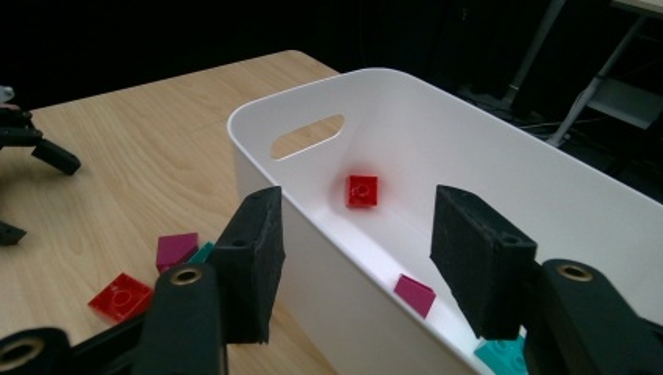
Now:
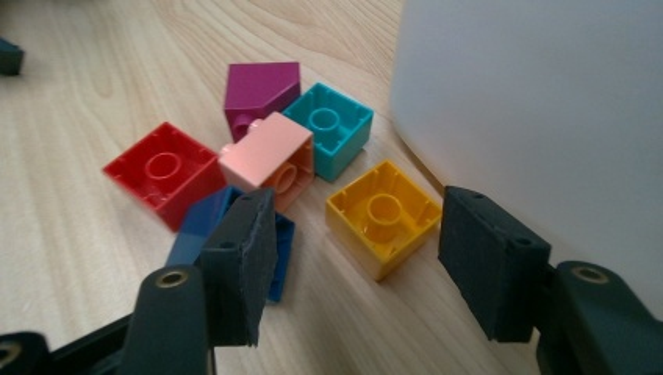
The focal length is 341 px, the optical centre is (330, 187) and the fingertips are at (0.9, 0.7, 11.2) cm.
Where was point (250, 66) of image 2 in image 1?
[170, 237]
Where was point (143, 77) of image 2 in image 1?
[102, 238]
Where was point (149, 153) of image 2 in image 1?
[113, 292]
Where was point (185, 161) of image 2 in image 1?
[134, 294]
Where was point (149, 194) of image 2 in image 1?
[114, 314]
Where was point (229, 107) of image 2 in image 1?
[158, 262]
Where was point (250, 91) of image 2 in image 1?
[170, 252]
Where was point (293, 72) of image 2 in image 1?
[194, 239]
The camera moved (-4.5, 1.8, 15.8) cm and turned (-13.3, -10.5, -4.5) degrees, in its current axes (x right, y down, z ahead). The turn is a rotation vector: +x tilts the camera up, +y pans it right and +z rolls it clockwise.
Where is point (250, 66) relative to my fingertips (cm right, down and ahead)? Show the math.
Same point in image 1: (170, 237)
Lens distortion: small
With the camera's turn undone = (170, 237) rotated by (13.3, 10.5, 4.5) degrees = (241, 147)
Disparity in y = 147 - 66 = 81 px
Pixels from centre = 147 - 187 = -40 px
Depth = (focal length · move down - pixels from centre · move ahead) / disparity = (341 · 1.8 - (-40) · 15.8) / 81 = (613.8 - (-632)) / 81 = 1245.8 / 81 = 15.4 cm
Right of the camera = (x - centre x) · depth / focal length = (250 - 330) · 15.4 / 341 = -3.6 cm
Down from the camera = (y - centre y) · depth / focal length = (66 - 187) · 15.4 / 341 = -5.5 cm
From the fingertips = (right, down, depth) - fingertips = (-3.6, -5.5, 15.4) - (0.9, 0.7, 11.2) = (-4.5, -6.2, 4.2) cm
Between the fingers? no
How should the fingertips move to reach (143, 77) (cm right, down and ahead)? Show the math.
Same point in image 1: (102, 238)
Lens distortion: small
With the camera's turn undone = (102, 238) rotated by (13.3, 10.5, 4.5) degrees = (184, 143)
Disparity in y = 143 - 77 = 66 px
Pixels from centre = 143 - 187 = -44 px
Depth = (focal length · move down - pixels from centre · move ahead) / disparity = (341 · 1.8 - (-44) · 15.8) / 66 = (613.8 - (-695.2)) / 66 = 1309 / 66 = 19.8 cm
Right of the camera ≈ -11.0 cm
Down from the camera ≈ -6.5 cm
From the fingertips = (right, down, depth) - fingertips = (-11.0, -6.5, 19.8) - (0.9, 0.7, 11.2) = (-11.9, -7.2, 8.6) cm
Between the fingers? no
